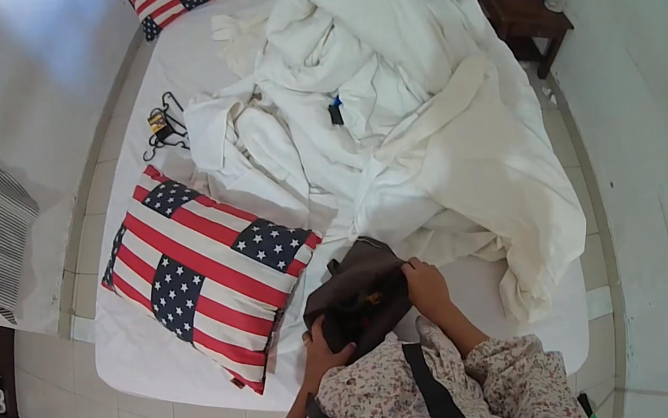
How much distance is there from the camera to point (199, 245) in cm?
68.0

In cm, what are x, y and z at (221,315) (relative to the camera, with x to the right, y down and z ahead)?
(-24.0, 23.2, 66.0)

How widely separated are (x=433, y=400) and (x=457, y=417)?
0.040 m

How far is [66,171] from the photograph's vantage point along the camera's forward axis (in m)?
1.571

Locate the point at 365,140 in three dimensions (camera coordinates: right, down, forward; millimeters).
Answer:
(83, -177, 847)

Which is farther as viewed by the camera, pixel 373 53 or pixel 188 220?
pixel 373 53

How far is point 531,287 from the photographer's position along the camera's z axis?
0.728m

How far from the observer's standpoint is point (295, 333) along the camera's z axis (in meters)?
0.781

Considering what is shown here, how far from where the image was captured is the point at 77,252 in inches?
63.82

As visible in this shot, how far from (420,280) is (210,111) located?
0.743m

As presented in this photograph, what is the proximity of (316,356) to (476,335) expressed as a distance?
0.282 m

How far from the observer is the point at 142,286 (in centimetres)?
69.3

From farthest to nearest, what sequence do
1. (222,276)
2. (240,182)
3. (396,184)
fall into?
(240,182)
(396,184)
(222,276)

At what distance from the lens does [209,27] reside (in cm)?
127.7

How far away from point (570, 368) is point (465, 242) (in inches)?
20.84

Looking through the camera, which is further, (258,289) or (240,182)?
(240,182)

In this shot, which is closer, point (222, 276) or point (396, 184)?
point (222, 276)

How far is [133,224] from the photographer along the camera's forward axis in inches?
29.86

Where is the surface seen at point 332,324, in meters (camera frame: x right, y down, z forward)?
(-0.002, 0.249, 0.688)

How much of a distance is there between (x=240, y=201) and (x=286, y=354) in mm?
409

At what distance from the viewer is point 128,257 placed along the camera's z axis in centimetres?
72.5

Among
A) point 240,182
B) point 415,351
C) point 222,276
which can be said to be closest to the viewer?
point 415,351

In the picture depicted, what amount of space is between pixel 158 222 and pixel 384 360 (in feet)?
1.996
